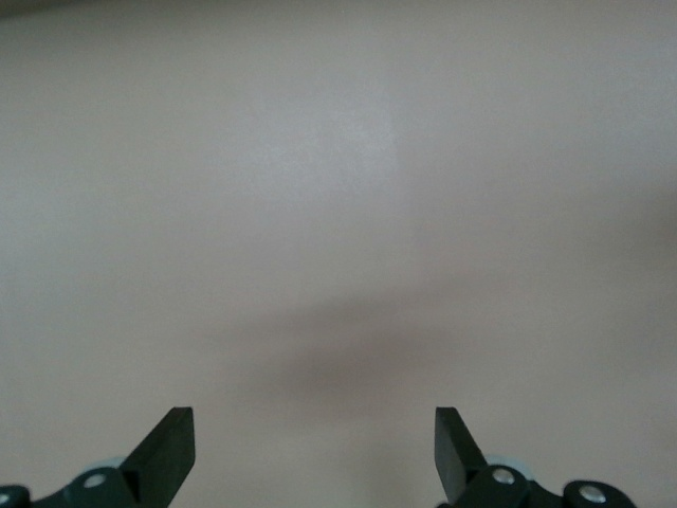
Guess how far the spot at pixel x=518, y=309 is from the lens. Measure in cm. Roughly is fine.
around 62 cm
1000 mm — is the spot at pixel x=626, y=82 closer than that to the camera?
yes
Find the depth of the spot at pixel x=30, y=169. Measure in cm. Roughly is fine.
around 58 cm
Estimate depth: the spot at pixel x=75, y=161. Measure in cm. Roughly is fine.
around 58 cm
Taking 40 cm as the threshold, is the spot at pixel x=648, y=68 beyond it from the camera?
yes
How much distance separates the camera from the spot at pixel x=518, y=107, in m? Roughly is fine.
around 0.58 m
